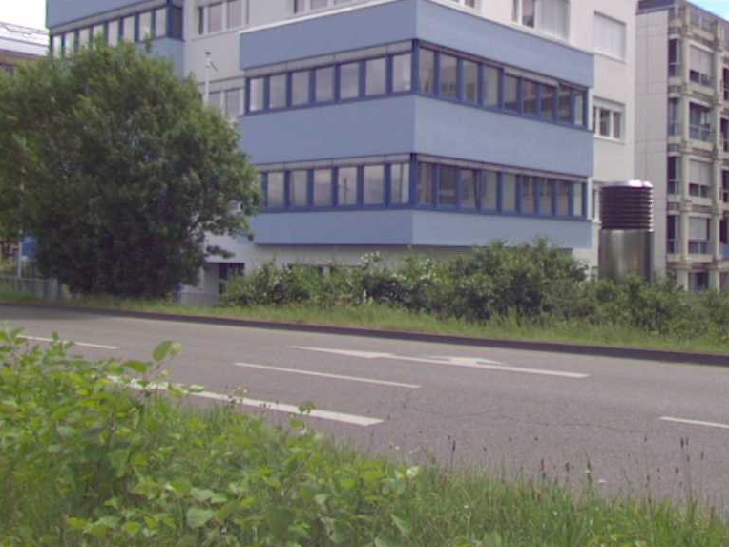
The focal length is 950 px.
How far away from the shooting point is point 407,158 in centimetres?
3090

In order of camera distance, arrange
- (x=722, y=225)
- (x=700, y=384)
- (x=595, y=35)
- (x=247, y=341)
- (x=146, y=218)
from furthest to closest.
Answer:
(x=722, y=225), (x=595, y=35), (x=146, y=218), (x=247, y=341), (x=700, y=384)

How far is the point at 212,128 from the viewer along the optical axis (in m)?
21.9

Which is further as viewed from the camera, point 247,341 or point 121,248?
point 121,248

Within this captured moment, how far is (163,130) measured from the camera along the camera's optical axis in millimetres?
20808

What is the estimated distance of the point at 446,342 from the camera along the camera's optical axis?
13971 millimetres

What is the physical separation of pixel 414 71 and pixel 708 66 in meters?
36.3

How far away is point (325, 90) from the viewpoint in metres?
40.1

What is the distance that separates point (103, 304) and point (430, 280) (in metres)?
7.71

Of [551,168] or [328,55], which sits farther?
[551,168]

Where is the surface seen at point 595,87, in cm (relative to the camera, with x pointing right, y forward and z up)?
(1017, 4093, 794)

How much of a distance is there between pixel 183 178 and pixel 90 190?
7.53ft

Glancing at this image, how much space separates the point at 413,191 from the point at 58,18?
78.9ft

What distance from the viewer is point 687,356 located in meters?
11.4

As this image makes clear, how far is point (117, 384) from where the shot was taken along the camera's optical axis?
10.3 m

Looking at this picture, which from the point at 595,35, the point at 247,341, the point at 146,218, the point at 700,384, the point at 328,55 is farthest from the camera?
the point at 595,35

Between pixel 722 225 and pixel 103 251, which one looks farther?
pixel 722 225

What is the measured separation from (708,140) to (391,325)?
52384mm

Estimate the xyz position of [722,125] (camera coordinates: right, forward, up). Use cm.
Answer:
(2562, 6645, 1029)

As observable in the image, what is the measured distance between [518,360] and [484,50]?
23186mm

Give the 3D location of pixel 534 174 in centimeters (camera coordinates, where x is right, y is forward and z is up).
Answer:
(653, 3608, 369)

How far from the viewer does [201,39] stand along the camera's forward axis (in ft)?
132

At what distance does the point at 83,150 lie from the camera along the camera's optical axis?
21.3 m
